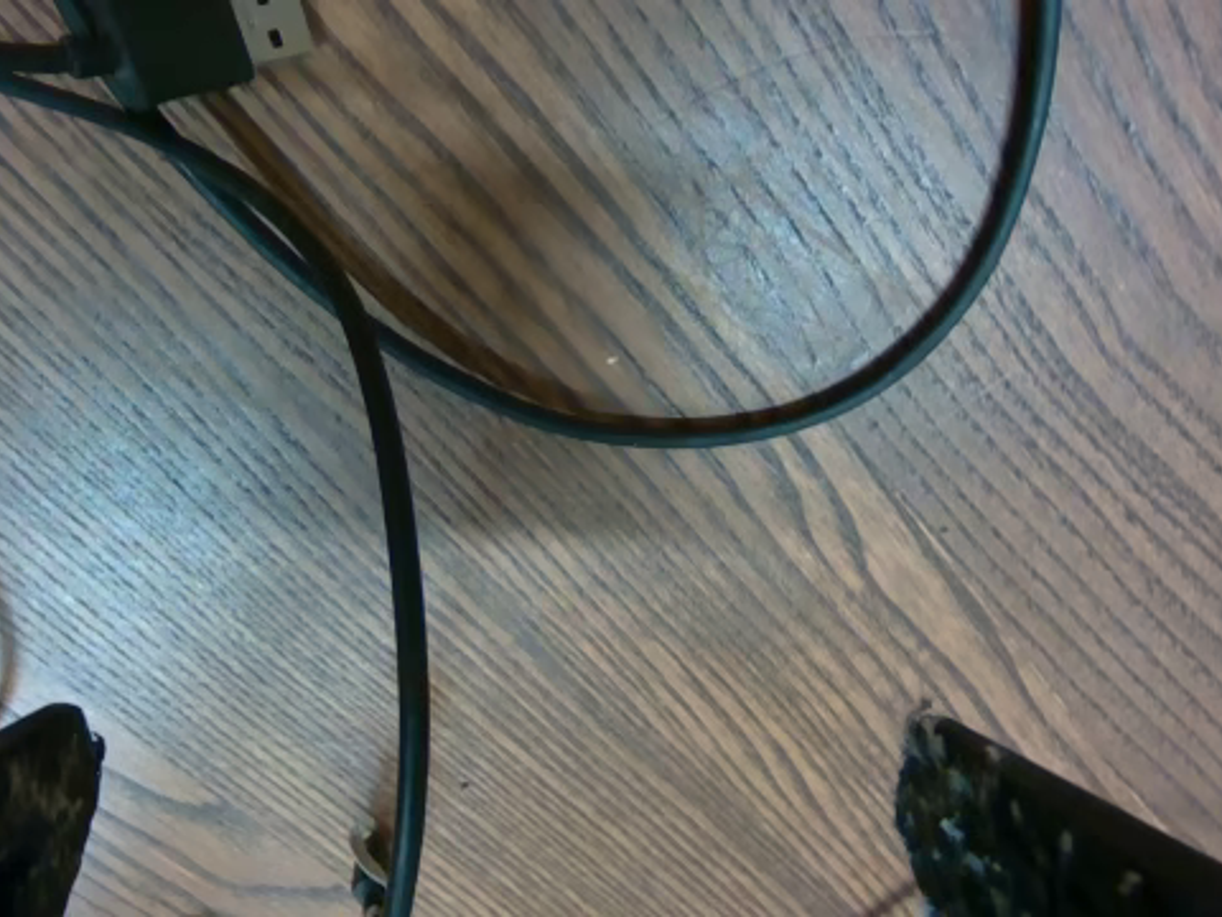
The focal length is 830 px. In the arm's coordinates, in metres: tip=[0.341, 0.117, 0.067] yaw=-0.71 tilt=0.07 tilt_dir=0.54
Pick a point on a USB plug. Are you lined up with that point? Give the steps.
USB plug: pixel (210, 39)
Spot straight below the gripper: (492, 486)
Error right in the image ≈ -0.041 m
Error up in the image ≈ 0.078 m
Image right, in the arm's axes = (cos(yaw), sin(yaw)) = (cos(-0.71), sin(-0.71)) = (0.758, -0.652)
Image up, in the arm's axes = (-sin(yaw), cos(yaw)) = (0.652, 0.758)
Move = error right × image right + error up × image up = -0.041 × (0.758, -0.652) + 0.078 × (0.652, 0.758) = (0.020, 0.086) m
Goal = tip + move = (0.341, 0.117) + (0.020, 0.086) = (0.361, 0.203) m
Distance to move = √(0.020² + 0.086²) = 0.088 m
Lined up (within 0.02 m)? 0.088 ≥ 0.02, so no
